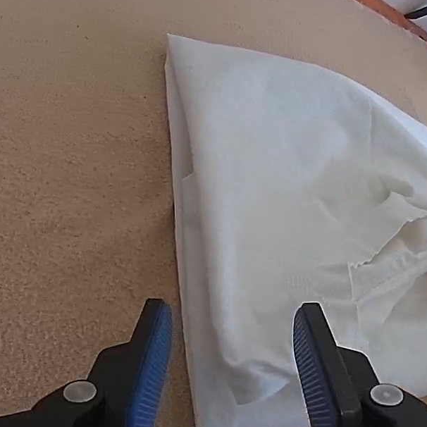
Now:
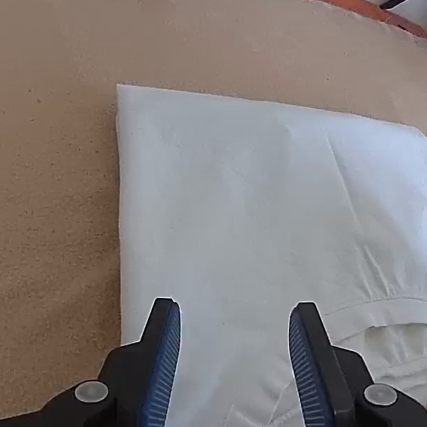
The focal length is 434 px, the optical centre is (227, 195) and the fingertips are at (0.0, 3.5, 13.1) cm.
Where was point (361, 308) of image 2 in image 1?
[384, 297]
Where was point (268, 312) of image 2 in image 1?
[304, 284]
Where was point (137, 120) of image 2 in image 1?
[189, 70]
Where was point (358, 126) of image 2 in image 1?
[394, 113]
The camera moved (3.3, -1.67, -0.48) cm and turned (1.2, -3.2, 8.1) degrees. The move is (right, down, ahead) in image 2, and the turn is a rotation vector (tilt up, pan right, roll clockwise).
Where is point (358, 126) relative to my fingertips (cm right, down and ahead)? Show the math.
Match in image 1: (394, 113)
Lens distortion: too large to triangulate
Estimated depth ~ 28.5 cm
Right of the camera ~ 8.9 cm
Down from the camera ~ -4.7 cm
Offset = (right, down, depth) - fingertips = (8.9, -4.7, 28.5) - (0.0, 3.5, 13.1) = (8.9, -8.2, 15.4) cm
Between the fingers? no
